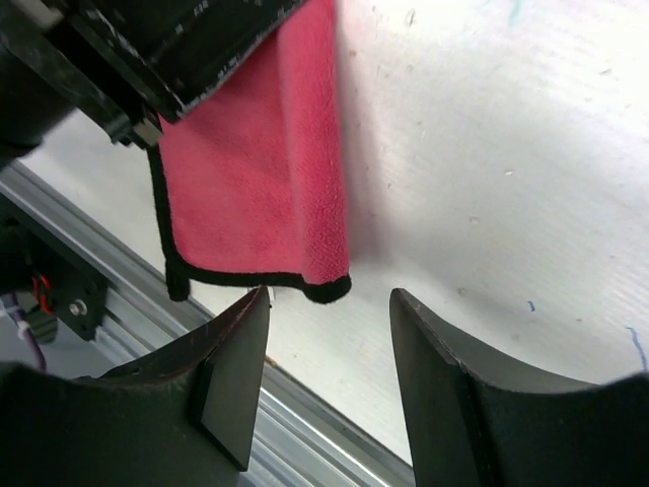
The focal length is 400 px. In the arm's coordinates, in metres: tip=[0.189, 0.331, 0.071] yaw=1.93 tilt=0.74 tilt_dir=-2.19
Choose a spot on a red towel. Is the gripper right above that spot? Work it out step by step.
Red towel: at (248, 188)
Spot straight below the gripper: (387, 254)
Error right in the picture ≈ -0.073 m
Error up in the picture ≈ 0.032 m
Picture right, in the arm's axes = (cos(yaw), sin(yaw)) = (cos(1.93), sin(1.93)) = (-0.352, 0.936)
Picture up, in the arm's axes = (-sin(yaw), cos(yaw)) = (-0.936, -0.352)
Move = error right × picture right + error up × picture up = -0.073 × (-0.352, 0.936) + 0.032 × (-0.936, -0.352) = (-0.004, -0.080) m
Target = tip + move = (0.189, 0.331) + (-0.004, -0.080) = (0.185, 0.251) m
Distance to move = √((-0.004)² + (-0.080)²) = 0.080 m
Lined up (within 0.02 m)? 0.080 ≥ 0.02, so no
